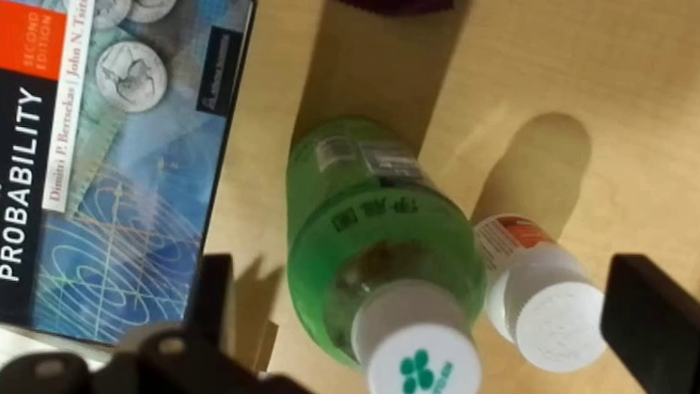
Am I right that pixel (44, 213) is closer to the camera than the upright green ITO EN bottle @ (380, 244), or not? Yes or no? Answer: No
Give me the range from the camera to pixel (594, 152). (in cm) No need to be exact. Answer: 38
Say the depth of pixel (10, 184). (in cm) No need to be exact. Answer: 32
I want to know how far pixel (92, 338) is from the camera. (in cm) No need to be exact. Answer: 35
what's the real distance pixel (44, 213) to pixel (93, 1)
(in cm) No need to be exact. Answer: 11
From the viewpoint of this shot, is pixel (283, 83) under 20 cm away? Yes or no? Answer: No
